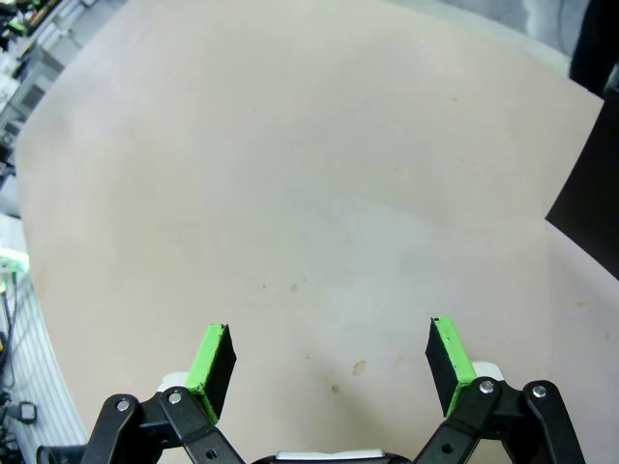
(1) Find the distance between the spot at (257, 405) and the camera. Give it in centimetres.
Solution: 25.2
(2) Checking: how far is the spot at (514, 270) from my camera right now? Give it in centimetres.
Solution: 22.0
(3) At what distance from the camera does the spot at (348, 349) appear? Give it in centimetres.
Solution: 24.4
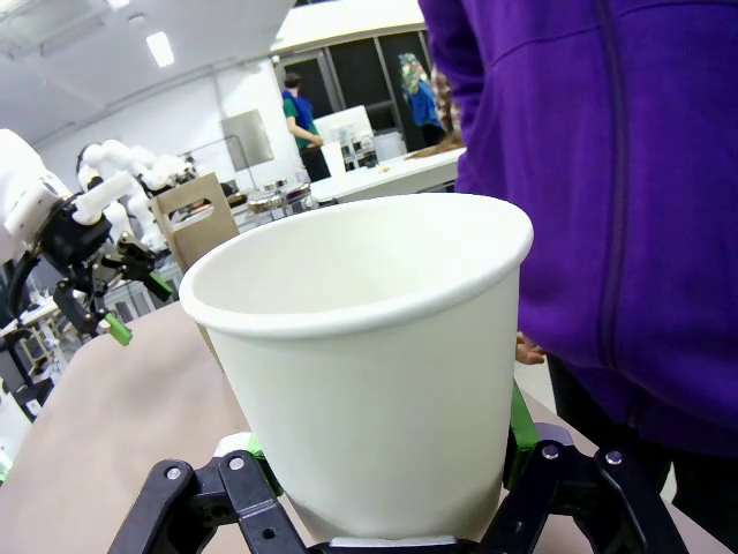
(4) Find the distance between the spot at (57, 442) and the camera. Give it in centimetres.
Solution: 42.3
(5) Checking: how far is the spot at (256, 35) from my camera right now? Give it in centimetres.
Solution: 448.1
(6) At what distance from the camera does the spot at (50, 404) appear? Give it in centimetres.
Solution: 53.6
